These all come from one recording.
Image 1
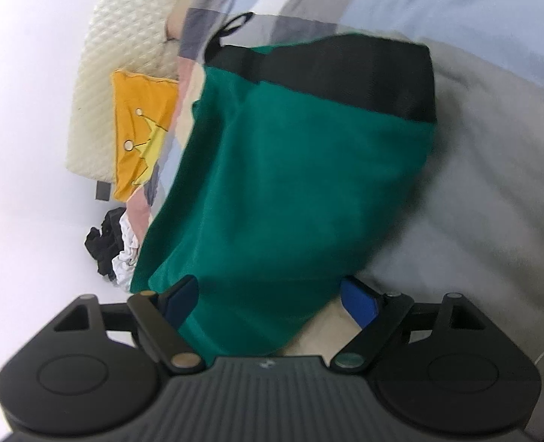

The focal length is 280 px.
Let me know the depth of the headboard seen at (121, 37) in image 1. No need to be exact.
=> 81 centimeters
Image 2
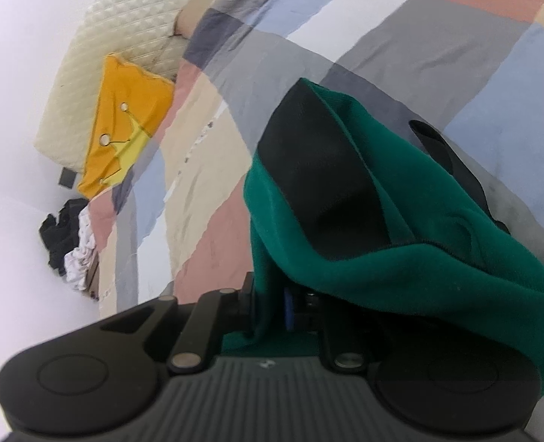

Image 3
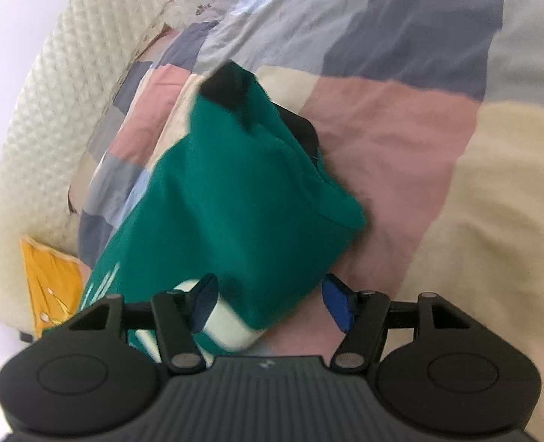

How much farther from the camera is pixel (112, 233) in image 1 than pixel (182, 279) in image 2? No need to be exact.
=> 98 centimeters
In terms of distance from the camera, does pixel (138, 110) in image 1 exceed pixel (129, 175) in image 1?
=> no
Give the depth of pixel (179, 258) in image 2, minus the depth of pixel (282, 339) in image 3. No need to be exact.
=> 23 centimeters
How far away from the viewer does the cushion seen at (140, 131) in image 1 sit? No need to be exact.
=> 96 centimeters
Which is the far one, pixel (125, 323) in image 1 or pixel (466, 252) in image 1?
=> pixel (466, 252) in image 1
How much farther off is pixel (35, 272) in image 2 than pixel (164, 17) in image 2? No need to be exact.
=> 26 centimeters
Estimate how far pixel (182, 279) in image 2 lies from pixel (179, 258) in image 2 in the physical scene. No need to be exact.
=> 4 centimeters
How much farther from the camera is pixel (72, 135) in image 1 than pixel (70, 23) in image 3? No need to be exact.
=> 47 centimeters
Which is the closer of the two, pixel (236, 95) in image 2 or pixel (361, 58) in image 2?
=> pixel (361, 58) in image 2
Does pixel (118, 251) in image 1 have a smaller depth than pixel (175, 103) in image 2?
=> no
